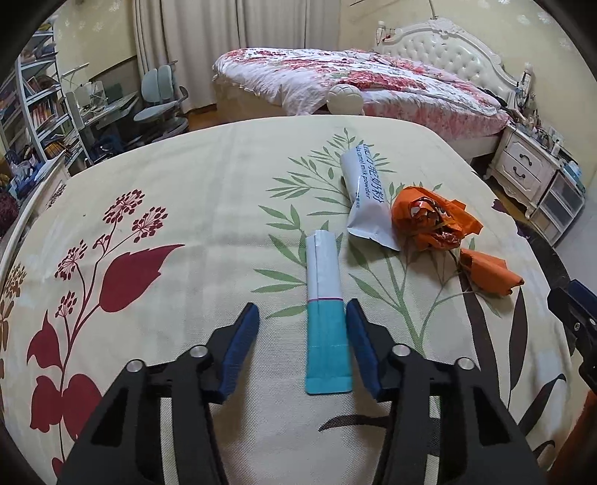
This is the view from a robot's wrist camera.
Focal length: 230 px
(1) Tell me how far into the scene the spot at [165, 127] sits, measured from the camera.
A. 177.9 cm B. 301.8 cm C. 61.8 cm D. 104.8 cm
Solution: A. 177.9 cm
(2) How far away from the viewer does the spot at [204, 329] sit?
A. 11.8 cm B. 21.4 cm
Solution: A. 11.8 cm
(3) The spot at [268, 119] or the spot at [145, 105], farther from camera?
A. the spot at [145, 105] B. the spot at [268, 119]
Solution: A. the spot at [145, 105]
